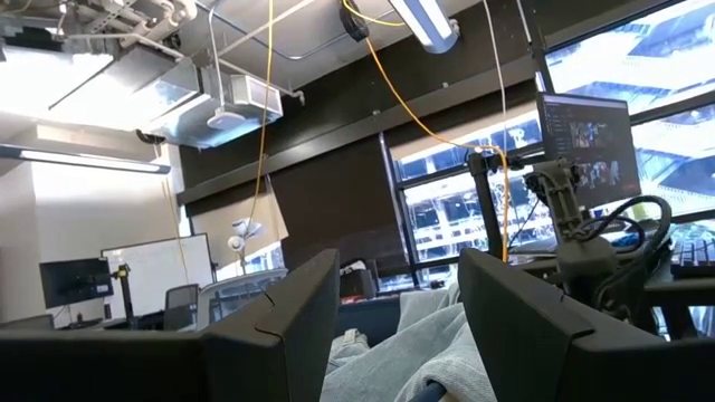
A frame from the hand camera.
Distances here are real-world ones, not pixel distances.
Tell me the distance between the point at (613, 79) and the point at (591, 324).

Around 133.8 in, point to point.

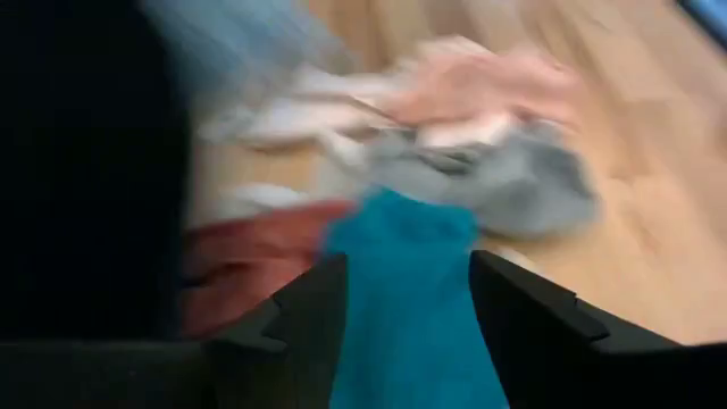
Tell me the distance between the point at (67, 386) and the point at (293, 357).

Around 1.3 in, point to point.

